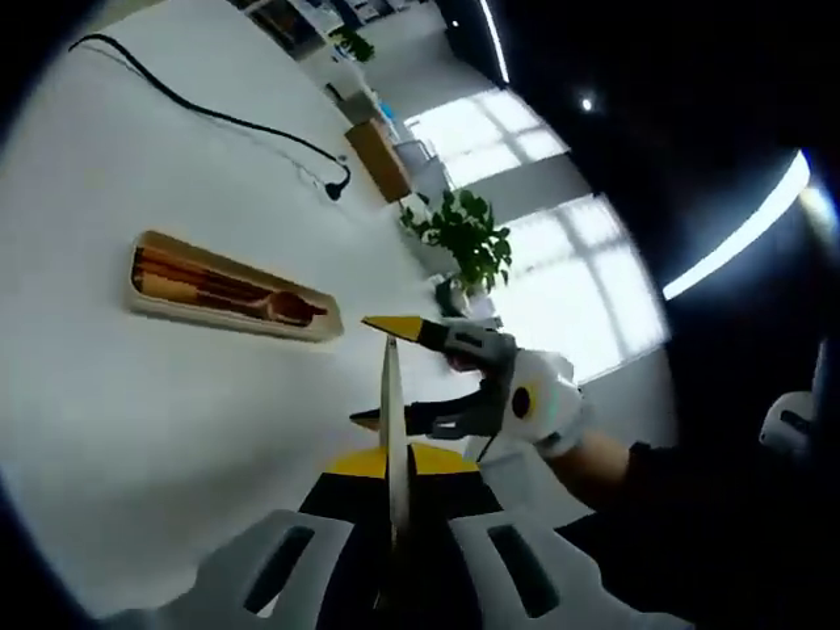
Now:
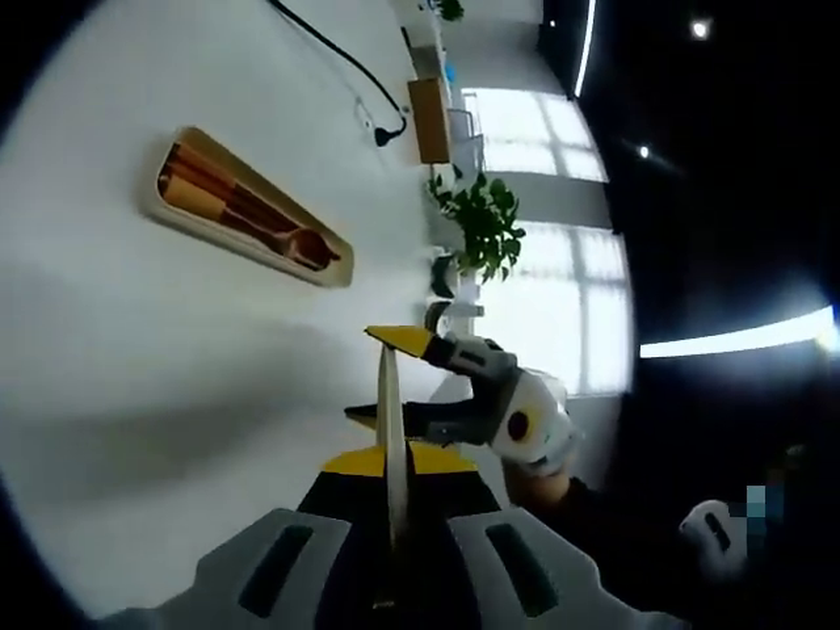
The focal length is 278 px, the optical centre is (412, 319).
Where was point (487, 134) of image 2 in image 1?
[443, 154]
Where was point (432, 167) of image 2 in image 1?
[400, 203]
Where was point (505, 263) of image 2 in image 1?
[503, 266]
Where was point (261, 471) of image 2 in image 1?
hidden
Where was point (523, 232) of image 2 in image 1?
[507, 231]
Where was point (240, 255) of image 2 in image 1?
[226, 329]
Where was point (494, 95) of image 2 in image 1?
[435, 114]
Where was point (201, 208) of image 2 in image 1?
[177, 294]
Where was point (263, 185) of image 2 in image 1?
[227, 264]
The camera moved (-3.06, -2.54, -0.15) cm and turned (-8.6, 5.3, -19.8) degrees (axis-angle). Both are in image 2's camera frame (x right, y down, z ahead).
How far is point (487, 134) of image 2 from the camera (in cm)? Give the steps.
Same point in image 1: (443, 154)
Lens distortion: too large to triangulate
Depth by eye ≈ 251.6 cm
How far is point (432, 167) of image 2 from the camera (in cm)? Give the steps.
Same point in image 1: (400, 203)
Lens distortion: too large to triangulate
Depth by eye ≈ 91.1 cm
